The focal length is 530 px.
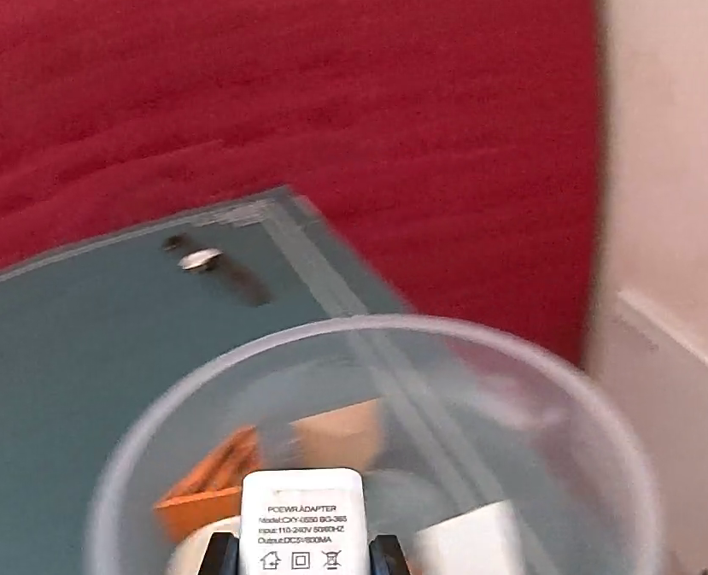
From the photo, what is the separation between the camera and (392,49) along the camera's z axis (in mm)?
610

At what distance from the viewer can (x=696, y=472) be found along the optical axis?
649mm

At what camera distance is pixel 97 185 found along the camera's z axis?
1.847ft

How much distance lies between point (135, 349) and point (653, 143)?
73.4cm

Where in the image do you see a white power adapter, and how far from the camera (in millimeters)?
[304, 559], 99 millimeters

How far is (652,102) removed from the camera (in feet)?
2.153

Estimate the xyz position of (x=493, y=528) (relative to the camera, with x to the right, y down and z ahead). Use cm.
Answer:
(4.8, 7.7, 15.8)

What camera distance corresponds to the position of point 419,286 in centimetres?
74.7

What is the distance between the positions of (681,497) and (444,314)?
19.26 inches

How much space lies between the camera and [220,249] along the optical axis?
48.7 centimetres

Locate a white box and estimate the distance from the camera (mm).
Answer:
(479, 559), 153 mm

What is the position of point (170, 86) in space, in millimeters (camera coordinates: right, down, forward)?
(-199, -239, 551)

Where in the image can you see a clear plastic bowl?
[633, 516]

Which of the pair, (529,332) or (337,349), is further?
(529,332)

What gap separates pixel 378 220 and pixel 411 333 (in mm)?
423

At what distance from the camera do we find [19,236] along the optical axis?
0.546 meters

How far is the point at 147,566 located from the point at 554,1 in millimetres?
798

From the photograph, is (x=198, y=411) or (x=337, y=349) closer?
(x=198, y=411)

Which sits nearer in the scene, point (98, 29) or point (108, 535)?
point (108, 535)

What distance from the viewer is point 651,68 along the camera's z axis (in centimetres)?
63.7
